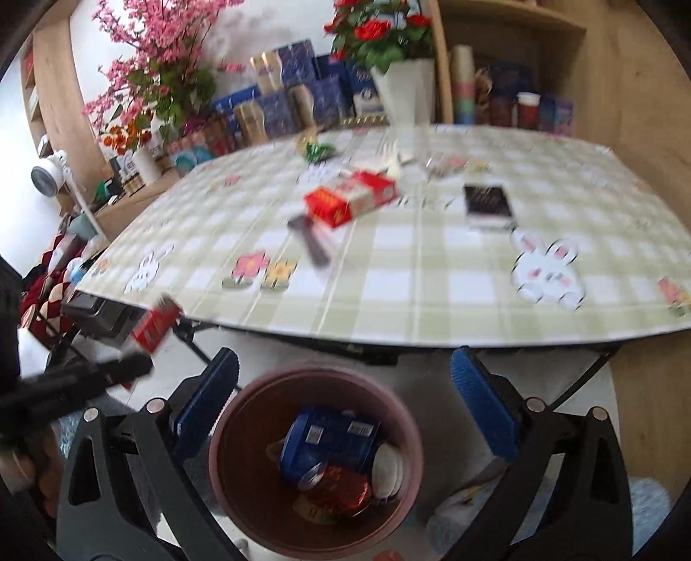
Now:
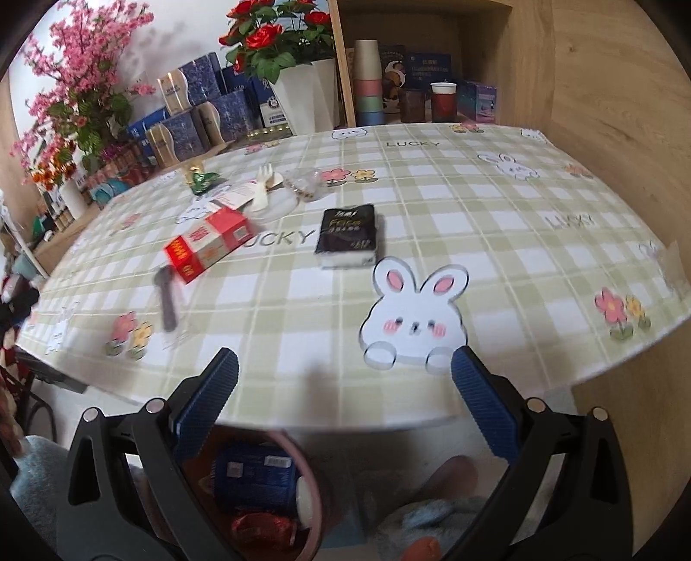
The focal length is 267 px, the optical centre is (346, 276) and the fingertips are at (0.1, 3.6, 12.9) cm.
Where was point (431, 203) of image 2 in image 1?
[538, 195]
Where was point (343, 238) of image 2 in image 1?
[488, 206]
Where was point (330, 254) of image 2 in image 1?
[480, 216]
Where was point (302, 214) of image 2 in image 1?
[438, 187]
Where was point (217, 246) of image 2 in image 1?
[367, 200]
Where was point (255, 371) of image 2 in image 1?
[430, 300]
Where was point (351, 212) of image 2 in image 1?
[485, 190]
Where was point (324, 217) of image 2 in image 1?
[463, 191]
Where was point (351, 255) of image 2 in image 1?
[495, 220]
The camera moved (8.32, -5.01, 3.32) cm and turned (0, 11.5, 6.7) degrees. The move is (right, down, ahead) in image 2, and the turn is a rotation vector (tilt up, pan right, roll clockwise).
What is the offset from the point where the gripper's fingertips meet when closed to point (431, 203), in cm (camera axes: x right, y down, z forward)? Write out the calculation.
In image 1: (538, 195)
Lens distortion: too large to triangulate
Depth by eye ≈ 26.6 cm
Right of the camera ≈ 9.0 cm
Down from the camera ≈ -7.7 cm
Offset = (right, down, depth) - fingertips = (9.0, -7.7, 26.6) - (0.1, 3.6, 12.9) = (8.9, -11.3, 13.7) cm
Is that point where the fingertips would close? no
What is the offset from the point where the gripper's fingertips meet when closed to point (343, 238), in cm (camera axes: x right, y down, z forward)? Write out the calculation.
In image 1: (488, 206)
Lens distortion: too large to triangulate
Depth by eye ≈ 21.4 cm
Right of the camera = (x - centre x) × depth / focal length = (343 - 346) × 21.4 / 267 = -0.2 cm
Down from the camera = (y - centre y) × depth / focal length = (238 - 276) × 21.4 / 267 = -3.0 cm
Offset = (right, down, depth) - fingertips = (-0.2, -3.0, 21.4) - (0.1, 3.6, 12.9) = (-0.3, -6.6, 8.5) cm
Is that point where the fingertips would close? no
